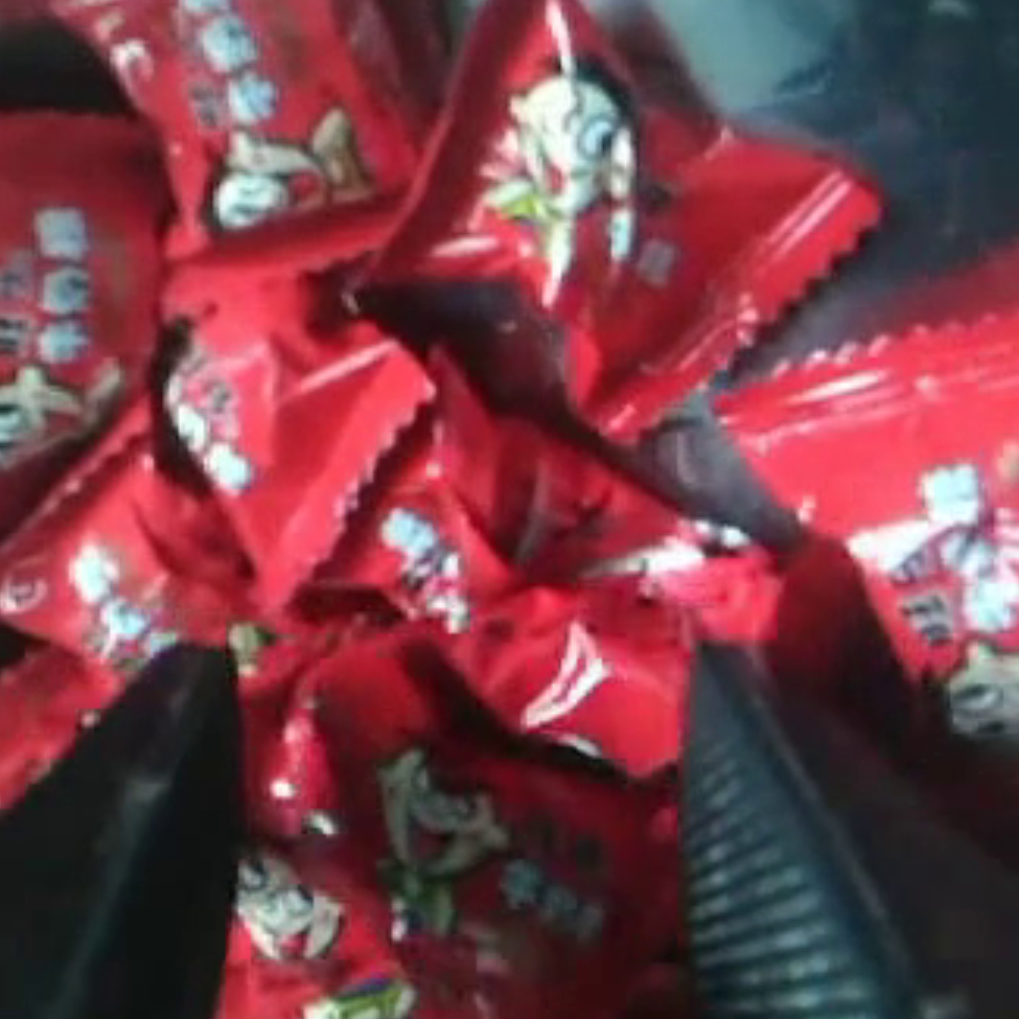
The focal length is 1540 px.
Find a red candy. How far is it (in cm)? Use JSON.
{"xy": [26, 258], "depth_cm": 13.0}
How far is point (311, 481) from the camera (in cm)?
13.1
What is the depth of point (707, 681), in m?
0.109
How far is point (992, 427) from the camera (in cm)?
11.3
